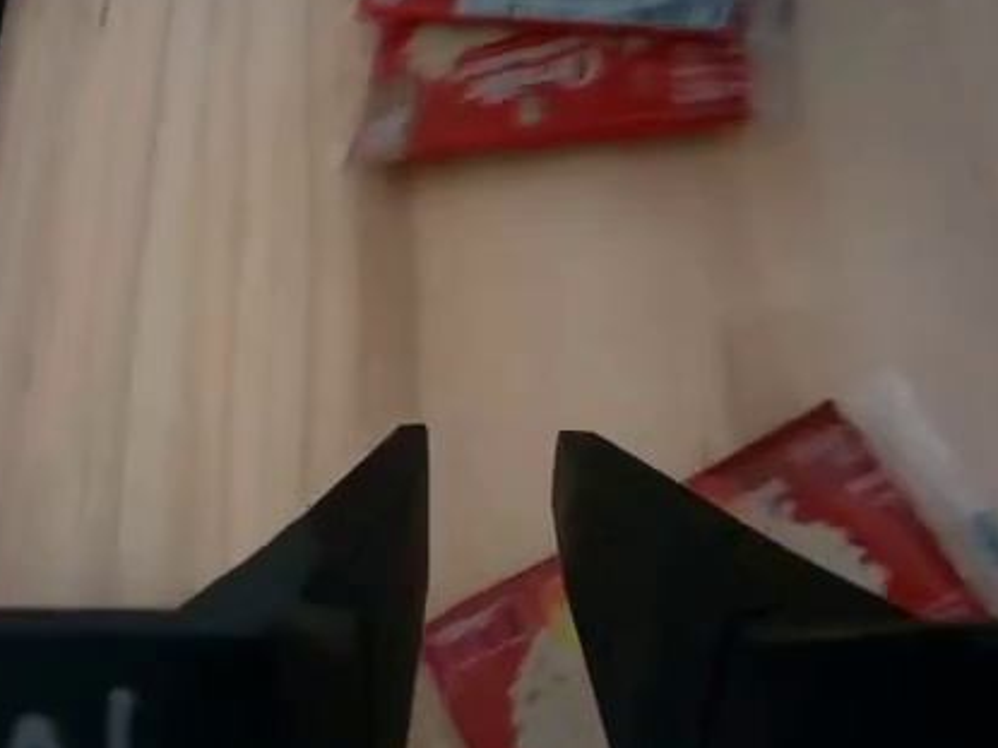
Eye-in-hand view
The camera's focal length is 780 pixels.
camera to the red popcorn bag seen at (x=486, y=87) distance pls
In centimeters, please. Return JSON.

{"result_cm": 31.4}

